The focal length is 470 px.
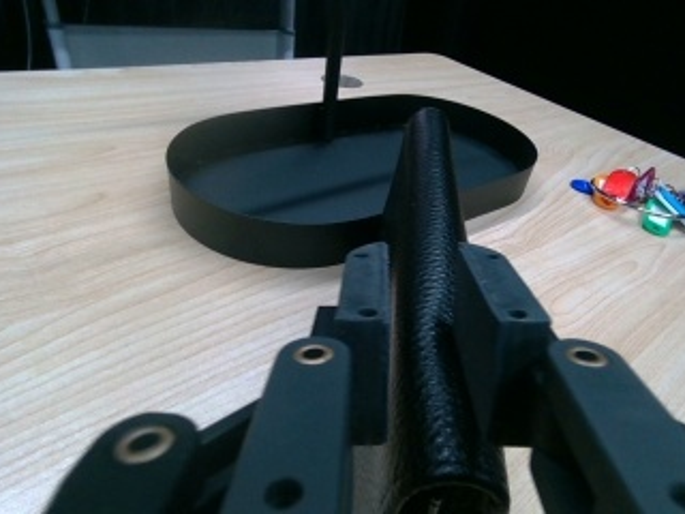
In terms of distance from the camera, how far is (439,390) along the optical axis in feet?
0.292

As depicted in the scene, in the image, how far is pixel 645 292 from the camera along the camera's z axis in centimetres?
28.5

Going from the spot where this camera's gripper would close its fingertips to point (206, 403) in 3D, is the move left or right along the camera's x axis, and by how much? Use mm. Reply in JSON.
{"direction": "left", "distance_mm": 72}

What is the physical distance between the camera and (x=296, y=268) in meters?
0.263

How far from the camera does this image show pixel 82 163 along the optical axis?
12.67 inches

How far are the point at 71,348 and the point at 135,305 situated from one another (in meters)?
0.033

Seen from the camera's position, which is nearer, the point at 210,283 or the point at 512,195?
the point at 210,283

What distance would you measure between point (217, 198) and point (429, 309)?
22.6cm

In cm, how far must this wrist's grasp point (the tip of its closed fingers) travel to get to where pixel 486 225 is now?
23.2

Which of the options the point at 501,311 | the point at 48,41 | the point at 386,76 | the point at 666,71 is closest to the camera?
the point at 501,311

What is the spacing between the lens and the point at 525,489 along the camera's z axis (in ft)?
0.570

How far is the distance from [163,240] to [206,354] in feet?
0.291

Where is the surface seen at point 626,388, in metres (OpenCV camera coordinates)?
(0.038, 0.018, 0.059)

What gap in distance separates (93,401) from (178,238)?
0.109 meters

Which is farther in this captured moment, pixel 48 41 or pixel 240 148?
pixel 48 41

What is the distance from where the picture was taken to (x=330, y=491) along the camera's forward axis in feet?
0.153

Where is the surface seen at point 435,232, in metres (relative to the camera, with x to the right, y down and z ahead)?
(0.032, -0.008, 0.156)

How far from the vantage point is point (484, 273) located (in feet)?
0.290

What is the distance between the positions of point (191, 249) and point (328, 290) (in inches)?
3.16

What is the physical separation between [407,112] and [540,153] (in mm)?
142

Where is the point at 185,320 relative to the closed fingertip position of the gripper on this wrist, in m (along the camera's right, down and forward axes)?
(-0.091, 0.022, 0.111)

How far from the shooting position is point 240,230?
0.819 ft

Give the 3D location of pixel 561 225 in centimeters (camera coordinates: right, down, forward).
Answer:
(16.7, -2.4, 34.1)

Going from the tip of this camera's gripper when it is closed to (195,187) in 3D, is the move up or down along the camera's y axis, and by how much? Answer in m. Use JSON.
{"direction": "up", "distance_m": 0.054}

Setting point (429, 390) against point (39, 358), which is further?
point (39, 358)

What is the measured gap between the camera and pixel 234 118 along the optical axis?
346 millimetres

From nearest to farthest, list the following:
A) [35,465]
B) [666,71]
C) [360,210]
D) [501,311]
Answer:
1. [501,311]
2. [35,465]
3. [360,210]
4. [666,71]
